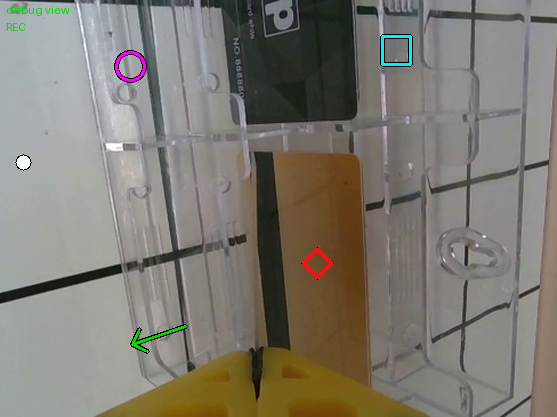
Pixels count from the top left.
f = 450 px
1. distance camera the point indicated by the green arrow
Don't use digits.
eighteen centimetres
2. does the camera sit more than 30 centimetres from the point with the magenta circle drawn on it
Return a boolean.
false
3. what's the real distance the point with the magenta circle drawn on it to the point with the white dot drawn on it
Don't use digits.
five centimetres
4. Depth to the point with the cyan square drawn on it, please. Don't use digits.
twenty-four centimetres
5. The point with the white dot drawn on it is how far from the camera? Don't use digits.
fifteen centimetres
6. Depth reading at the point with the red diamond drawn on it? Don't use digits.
fifteen centimetres
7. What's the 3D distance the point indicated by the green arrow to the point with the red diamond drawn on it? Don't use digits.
nine centimetres
